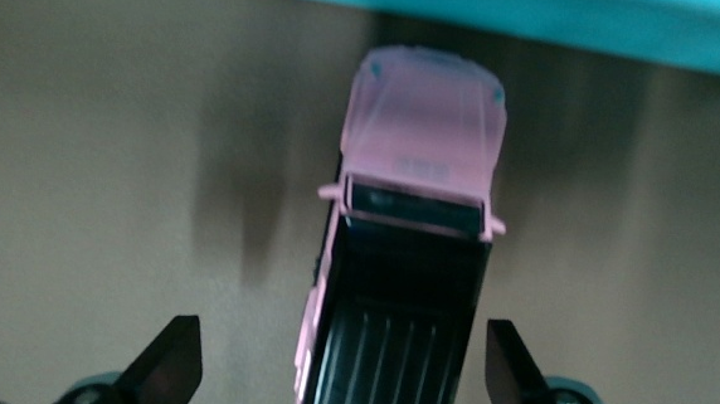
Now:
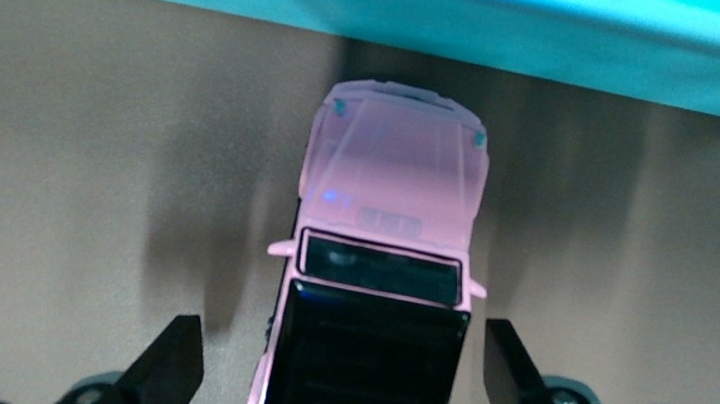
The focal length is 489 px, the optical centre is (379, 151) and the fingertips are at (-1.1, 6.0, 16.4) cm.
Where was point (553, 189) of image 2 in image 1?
[561, 143]
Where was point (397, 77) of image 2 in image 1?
[424, 43]
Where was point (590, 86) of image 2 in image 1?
[599, 49]
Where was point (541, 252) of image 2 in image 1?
[548, 202]
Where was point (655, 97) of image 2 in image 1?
[657, 59]
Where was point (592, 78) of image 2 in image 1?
[600, 43]
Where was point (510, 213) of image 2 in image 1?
[519, 166]
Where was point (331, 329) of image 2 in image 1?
[373, 256]
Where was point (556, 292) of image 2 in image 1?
[561, 243]
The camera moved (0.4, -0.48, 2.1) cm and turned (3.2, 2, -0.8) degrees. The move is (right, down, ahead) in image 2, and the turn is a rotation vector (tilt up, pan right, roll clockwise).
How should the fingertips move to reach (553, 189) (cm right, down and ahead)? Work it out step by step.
Match in image 1: (561, 143)
Lens distortion: small
Without the rotation = (561, 143) rotated by (-3.2, -2, 0.8) degrees = (542, 173)
Disparity in y = 173 - 189 = -16 px
Pixels from centre = 173 - 151 = 22 px
Depth = (focal length * move down - pixels from centre * move ahead) / disparity = (489 * (-0.48) - 22 * 2.1) / (-16) = (-234.72 - 46.2) / (-16) = -280.92 / (-16) = 17.6 cm
Right of the camera = (x - centre x) * depth / focal length = (553 - 379) * 17.6 / 489 = 6.3 cm
Down from the camera = (y - centre y) * depth / focal length = (189 - 151) * 17.6 / 489 = 1.4 cm
Offset = (right, down, depth) - fingertips = (6.3, 1.4, 17.6) - (-1.1, 6.0, 16.4) = (7.4, -4.6, 1.2) cm
If I closed now, would that point be between the fingertips? no
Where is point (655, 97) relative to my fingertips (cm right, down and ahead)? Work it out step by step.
Match in image 1: (657, 59)
Lens distortion: small
Without the rotation = (657, 59) rotated by (-3.2, -2, 0.8) degrees = (634, 92)
Disparity in x = 634 - 655 = -21 px
Pixels from centre = 634 - 379 = 255 px
Depth = (focal length * move right - pixels from centre * move ahead) / disparity = (489 * 0.4 - 255 * 2.1) / (-21) = (195.6 - 535.5) / (-21) = -339.9 / (-21) = 16.2 cm
Right of the camera = (x - centre x) * depth / focal length = (655 - 379) * 16.2 / 489 = 9.1 cm
Down from the camera = (y - centre y) * depth / focal length = (97 - 151) * 16.2 / 489 = -1.8 cm
Offset = (right, down, depth) - fingertips = (9.1, -1.8, 16.2) - (-1.1, 6.0, 16.4) = (10.2, -7.8, -0.2) cm
If I closed now, would that point be between the fingertips? no
